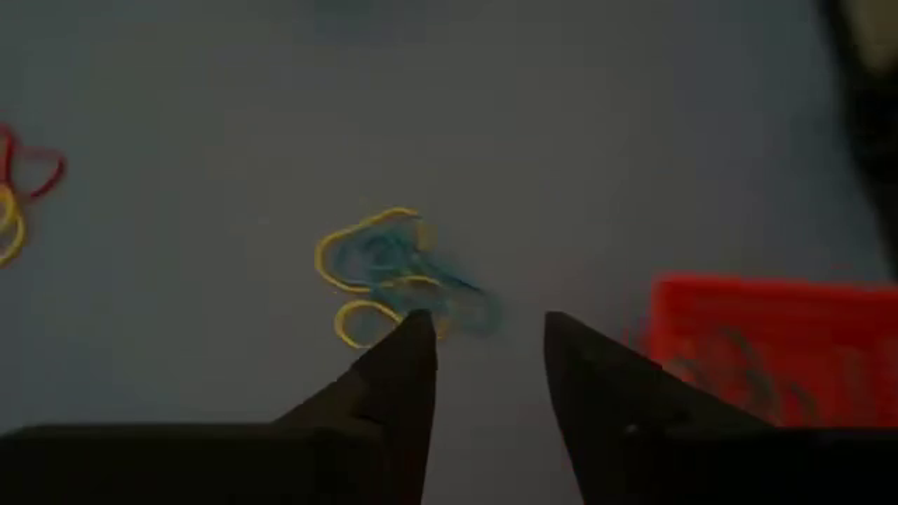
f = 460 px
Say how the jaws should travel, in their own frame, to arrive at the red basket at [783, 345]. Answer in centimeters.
right: 15.6 cm, down: 6.4 cm and forward: 10.2 cm

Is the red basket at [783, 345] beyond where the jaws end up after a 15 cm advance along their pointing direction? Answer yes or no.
no

